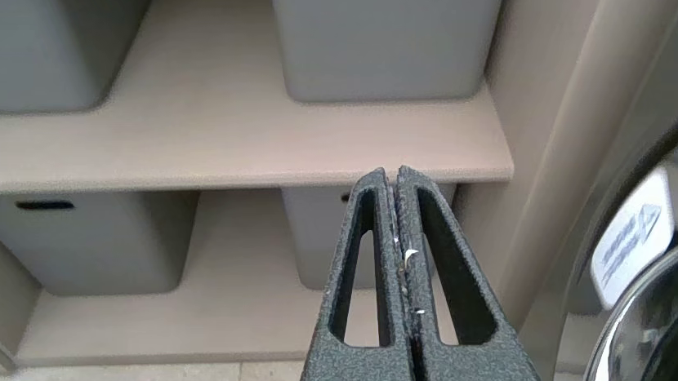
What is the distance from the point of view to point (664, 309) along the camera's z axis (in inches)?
12.09

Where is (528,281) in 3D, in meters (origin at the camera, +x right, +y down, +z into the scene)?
(0.225, 0.108, 0.617)

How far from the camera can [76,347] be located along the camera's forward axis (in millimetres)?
855

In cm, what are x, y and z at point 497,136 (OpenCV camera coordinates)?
(17.7, -6.0, 58.6)

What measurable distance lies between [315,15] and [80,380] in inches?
27.74

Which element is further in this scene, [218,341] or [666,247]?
[218,341]

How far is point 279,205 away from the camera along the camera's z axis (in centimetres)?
105.3

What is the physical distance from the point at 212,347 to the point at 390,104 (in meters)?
0.504

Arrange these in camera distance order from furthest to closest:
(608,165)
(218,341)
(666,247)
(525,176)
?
(218,341) → (525,176) → (608,165) → (666,247)

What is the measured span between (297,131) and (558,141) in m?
0.280

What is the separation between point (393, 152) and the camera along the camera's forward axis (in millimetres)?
576

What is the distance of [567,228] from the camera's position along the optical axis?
1.785 ft

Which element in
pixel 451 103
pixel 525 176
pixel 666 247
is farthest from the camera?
pixel 451 103

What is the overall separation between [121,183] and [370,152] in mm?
269

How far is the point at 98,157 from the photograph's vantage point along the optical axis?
579 mm

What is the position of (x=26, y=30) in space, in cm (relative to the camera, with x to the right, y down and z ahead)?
(-31.4, -16.1, 53.4)

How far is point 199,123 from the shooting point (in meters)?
0.614

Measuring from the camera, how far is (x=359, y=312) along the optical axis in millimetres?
892

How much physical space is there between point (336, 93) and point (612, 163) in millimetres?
321

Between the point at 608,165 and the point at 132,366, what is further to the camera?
the point at 132,366

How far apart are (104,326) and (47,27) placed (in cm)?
53.1

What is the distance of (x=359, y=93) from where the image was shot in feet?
2.020
